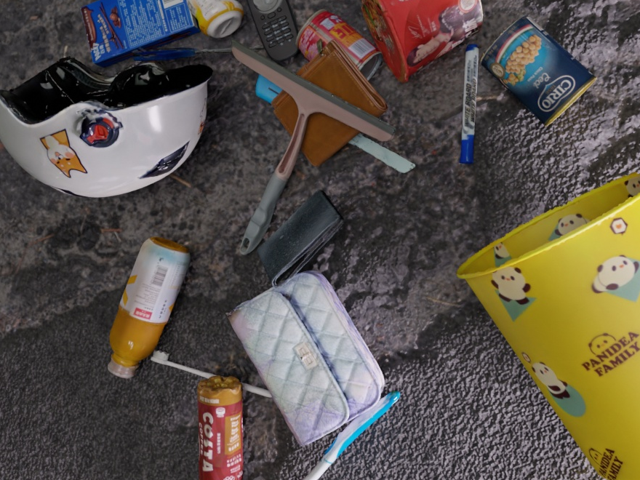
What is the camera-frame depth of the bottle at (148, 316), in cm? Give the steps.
Edge pixels: (170, 240), (119, 377)
Physical span parallel to the image plane ≈ 19.5 cm
Span in pixels = √((170 − 119)² + (377 − 240)²) = 146 px
Focal length ≈ 670 px
Distance from the camera = focal length × physical span ÷ span in pixels = 670 × 19.5 ÷ 146 = 89.5 cm
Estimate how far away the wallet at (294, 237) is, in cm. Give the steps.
Edge pixels: (265, 273), (334, 205)
Physical span parallel to the image plane ≈ 12.0 cm
Span in pixels = √((334 − 265)² + (273 − 205)²) = 97 px
Distance from the camera = focal length × physical span ÷ span in pixels = 670 × 12.0 ÷ 97 = 82.9 cm
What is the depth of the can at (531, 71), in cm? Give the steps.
Edge pixels: (500, 34), (573, 103)
Physical span parallel to the image plane ≈ 11.6 cm
Span in pixels = √((573 − 500)² + (103 − 34)²) = 100 px
Distance from the camera = focal length × physical span ÷ span in pixels = 670 × 11.6 ÷ 100 = 77.7 cm
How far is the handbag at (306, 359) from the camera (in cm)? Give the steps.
Edge pixels: (270, 288), (348, 422)
Physical span parallel to the image plane ≈ 19.4 cm
Span in pixels = √((348 − 270)² + (422 − 288)²) = 155 px
Distance from the camera = focal length × physical span ÷ span in pixels = 670 × 19.4 ÷ 155 = 83.9 cm
